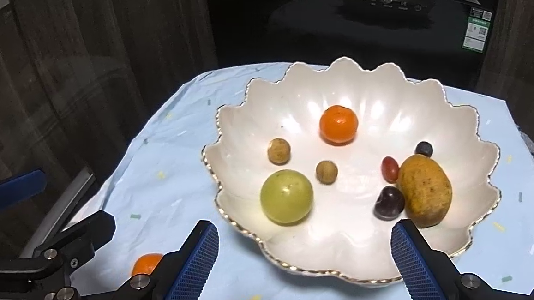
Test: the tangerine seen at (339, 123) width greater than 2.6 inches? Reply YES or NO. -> NO
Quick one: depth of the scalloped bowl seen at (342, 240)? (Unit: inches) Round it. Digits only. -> 10
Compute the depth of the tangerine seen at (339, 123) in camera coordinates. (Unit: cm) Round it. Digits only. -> 31
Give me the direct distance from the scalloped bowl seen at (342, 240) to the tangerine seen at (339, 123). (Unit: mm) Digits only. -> 131
